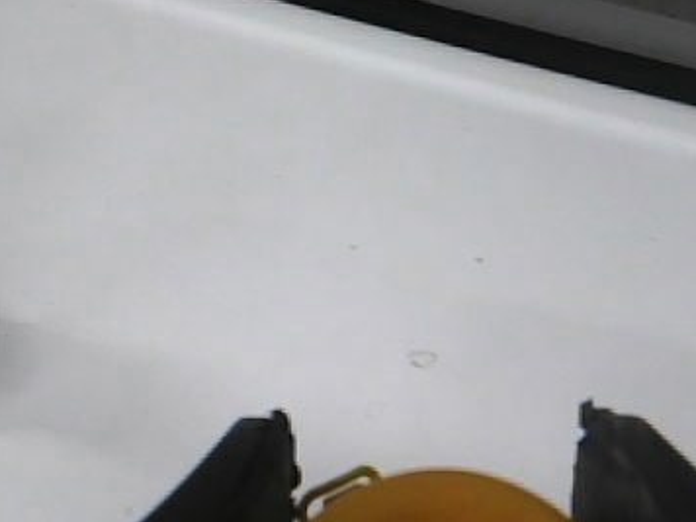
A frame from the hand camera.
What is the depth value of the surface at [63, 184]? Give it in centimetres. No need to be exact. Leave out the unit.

34

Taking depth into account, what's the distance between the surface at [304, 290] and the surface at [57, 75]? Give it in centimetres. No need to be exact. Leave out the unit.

12

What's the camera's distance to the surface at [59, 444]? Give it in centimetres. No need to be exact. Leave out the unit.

32

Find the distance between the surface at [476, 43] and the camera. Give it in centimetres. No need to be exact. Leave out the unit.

35

